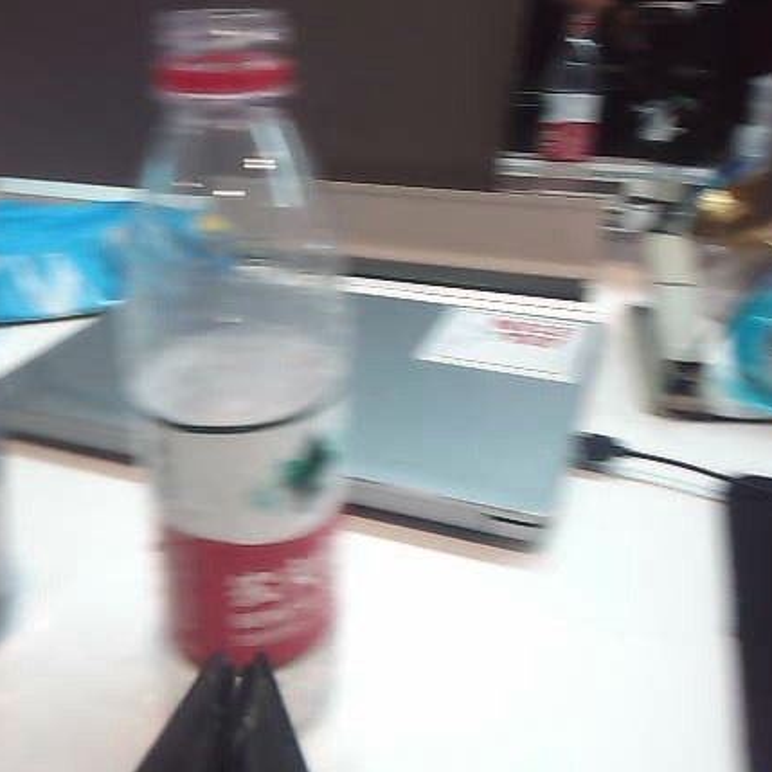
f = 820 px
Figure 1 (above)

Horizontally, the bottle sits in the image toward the left.
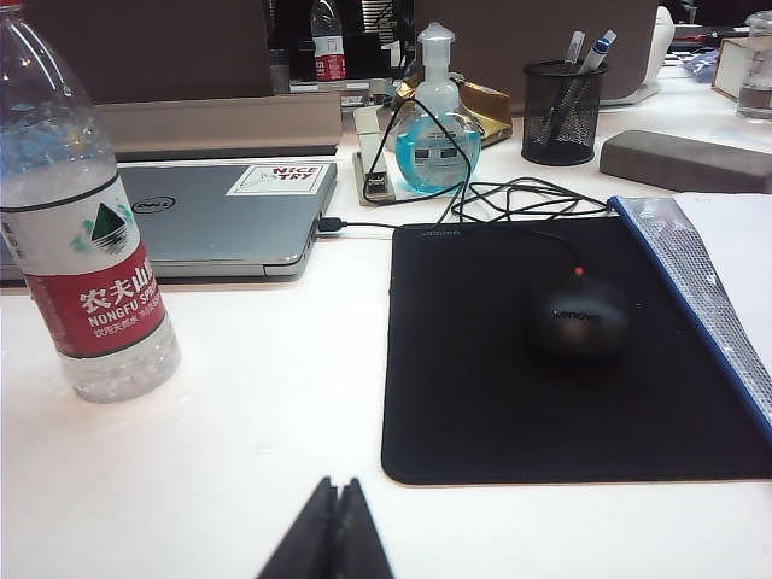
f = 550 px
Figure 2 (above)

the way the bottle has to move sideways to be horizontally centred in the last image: right.
